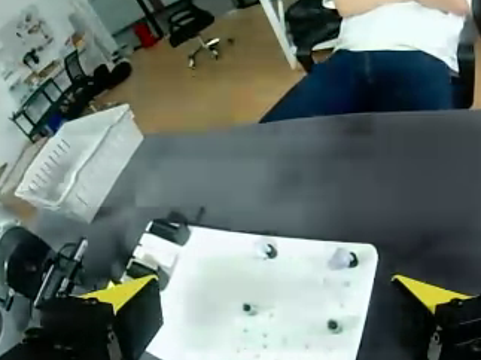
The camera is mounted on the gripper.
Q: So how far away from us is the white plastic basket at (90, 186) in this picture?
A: About 0.479 m
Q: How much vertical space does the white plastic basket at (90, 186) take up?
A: About 0.080 m
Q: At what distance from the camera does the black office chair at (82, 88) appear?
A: About 2.828 m
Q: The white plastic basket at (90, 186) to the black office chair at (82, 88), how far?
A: About 3.133 m
